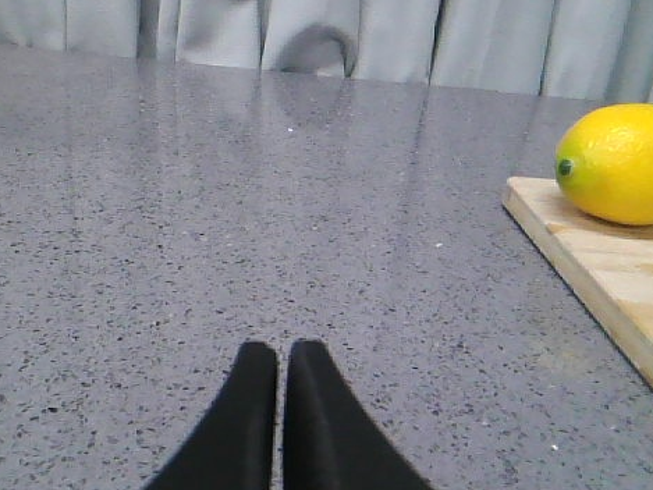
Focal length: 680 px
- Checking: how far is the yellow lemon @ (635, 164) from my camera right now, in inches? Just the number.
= 14.0
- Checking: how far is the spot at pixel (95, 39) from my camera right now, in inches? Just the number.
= 27.0
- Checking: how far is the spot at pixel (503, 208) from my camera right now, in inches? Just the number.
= 17.2
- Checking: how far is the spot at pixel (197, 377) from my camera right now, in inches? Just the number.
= 9.9
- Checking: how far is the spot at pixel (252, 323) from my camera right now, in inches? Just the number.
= 11.3
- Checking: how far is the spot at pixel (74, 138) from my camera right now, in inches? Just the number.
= 18.0
